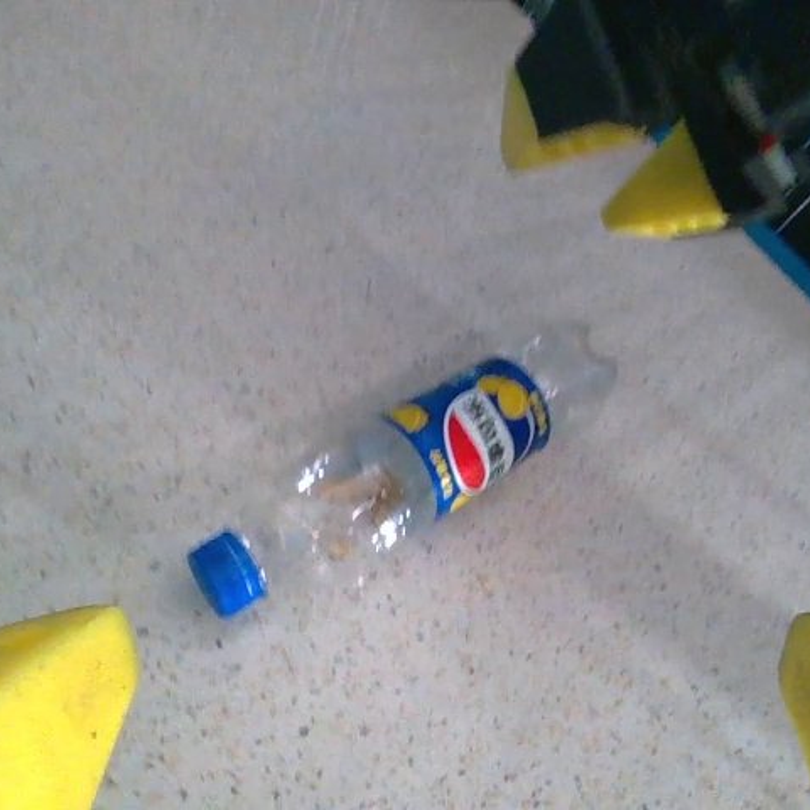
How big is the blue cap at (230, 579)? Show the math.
Real size ≈ 2.9 cm
Opposite edges: (210, 539), (244, 607)
Size in the image = √((244 - 210)² + (607 - 539)²) = 76 px
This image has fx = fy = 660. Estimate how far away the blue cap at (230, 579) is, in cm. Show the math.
Distance = focal length × real size / size in the image = 660 × 2.9 / 76 = 25.2 cm
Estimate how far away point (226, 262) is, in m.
0.372
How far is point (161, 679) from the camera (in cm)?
24.9
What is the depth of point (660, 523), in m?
0.377
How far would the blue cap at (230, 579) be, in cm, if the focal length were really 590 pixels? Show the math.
Distance = focal length × real size / size in the image = 590 × 2.9 / 76 = 22.5 cm
